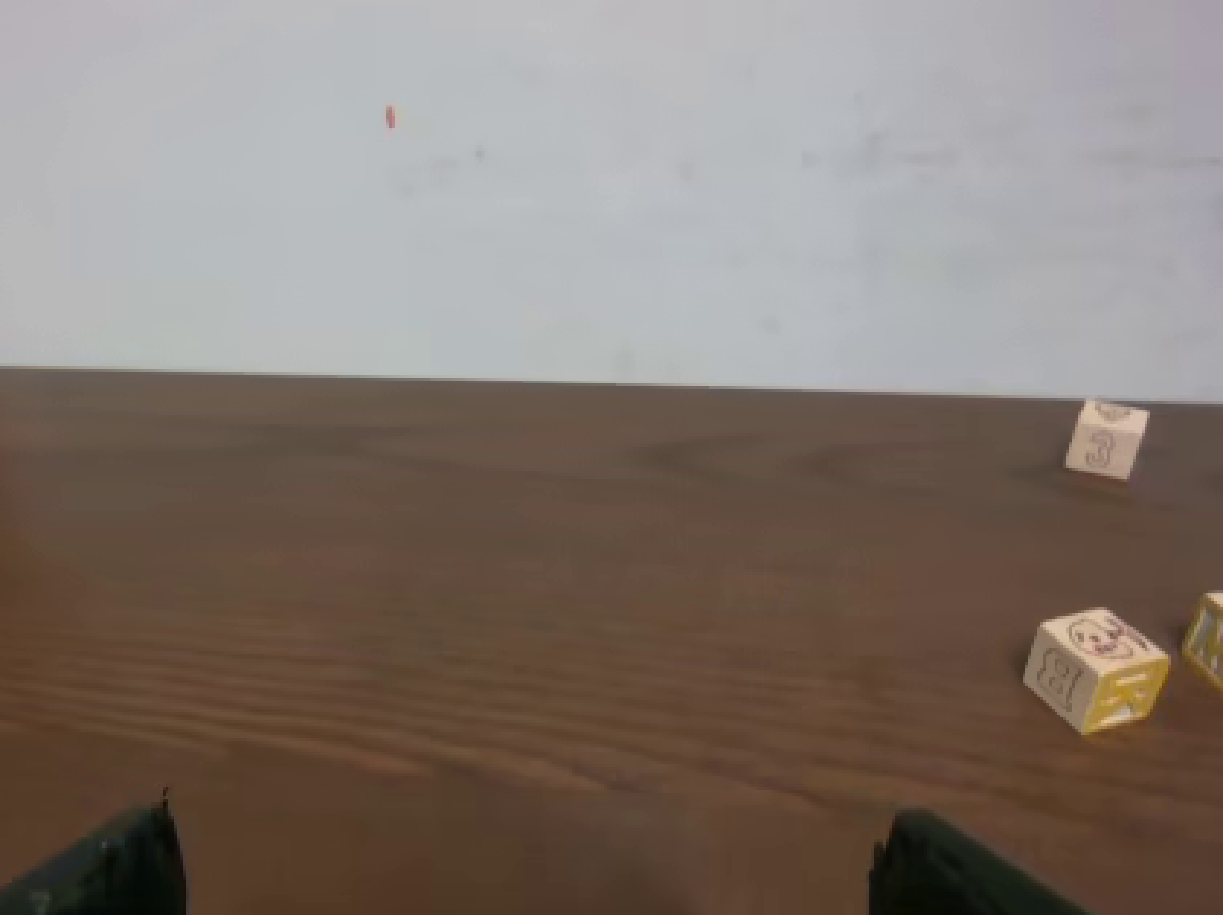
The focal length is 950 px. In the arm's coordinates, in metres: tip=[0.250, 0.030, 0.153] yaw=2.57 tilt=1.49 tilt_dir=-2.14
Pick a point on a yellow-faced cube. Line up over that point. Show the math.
Yellow-faced cube: pixel (1093, 666)
Where the gripper would land: below the image
Error right in the image ≈ 0.189 m
Error up in the image ≈ 0.186 m
Image right, in the arm's axes = (cos(yaw), sin(yaw)) = (cos(2.57), sin(2.57)) = (-0.841, 0.541)
Image up, in the arm's axes = (-sin(yaw), cos(yaw)) = (-0.541, -0.841)
Move = error right * image right + error up * image up = 0.189 * (-0.841, 0.541) + 0.186 * (-0.541, -0.841) = (-0.260, -0.054) m
Goal = tip + move = (0.250, 0.030) + (-0.260, -0.054) = (-0.010, -0.024) m
Distance to move = sqrt((-0.260)^2 + (-0.054)^2) = 0.266 m
Lined up already (within 0.02 m)? 0.266 >= 0.02, so no
